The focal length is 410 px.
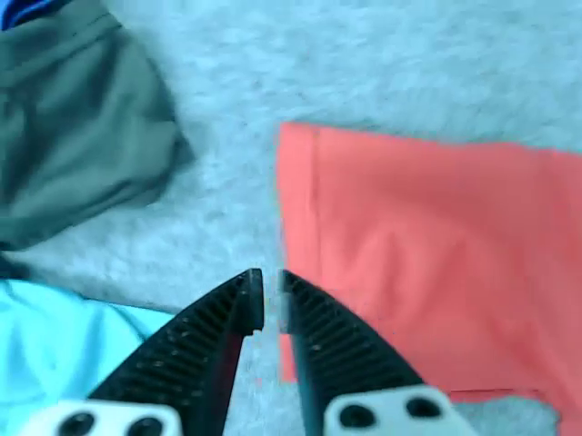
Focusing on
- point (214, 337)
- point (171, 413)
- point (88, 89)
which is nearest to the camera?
point (171, 413)

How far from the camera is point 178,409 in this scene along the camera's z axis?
77 millimetres

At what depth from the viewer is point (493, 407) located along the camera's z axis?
0.770ft

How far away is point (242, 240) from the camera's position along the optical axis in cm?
22.4

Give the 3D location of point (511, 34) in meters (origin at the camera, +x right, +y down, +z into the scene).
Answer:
(0.125, -0.097, 0.224)

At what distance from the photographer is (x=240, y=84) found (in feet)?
0.737

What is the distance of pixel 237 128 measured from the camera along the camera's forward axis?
8.88 inches

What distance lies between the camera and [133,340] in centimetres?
21.4

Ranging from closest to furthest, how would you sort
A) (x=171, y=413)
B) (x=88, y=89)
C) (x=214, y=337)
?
(x=171, y=413) → (x=214, y=337) → (x=88, y=89)

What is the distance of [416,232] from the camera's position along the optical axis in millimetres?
222

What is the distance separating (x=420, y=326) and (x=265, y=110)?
14.5cm

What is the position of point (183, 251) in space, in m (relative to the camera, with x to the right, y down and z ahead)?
(-0.052, 0.020, 0.224)

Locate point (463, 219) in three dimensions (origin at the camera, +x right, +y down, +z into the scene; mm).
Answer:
(98, 3, 222)

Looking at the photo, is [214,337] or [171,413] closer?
[171,413]

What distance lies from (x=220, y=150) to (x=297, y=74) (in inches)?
2.32

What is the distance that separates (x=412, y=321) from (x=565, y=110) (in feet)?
0.467

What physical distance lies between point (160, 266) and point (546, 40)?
24.2 centimetres

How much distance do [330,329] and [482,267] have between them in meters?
0.156

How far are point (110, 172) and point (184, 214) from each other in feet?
0.147

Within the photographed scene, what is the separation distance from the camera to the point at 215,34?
0.730 feet

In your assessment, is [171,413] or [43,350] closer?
[171,413]

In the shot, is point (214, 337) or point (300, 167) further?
point (300, 167)

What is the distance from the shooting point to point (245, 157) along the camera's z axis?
225 mm
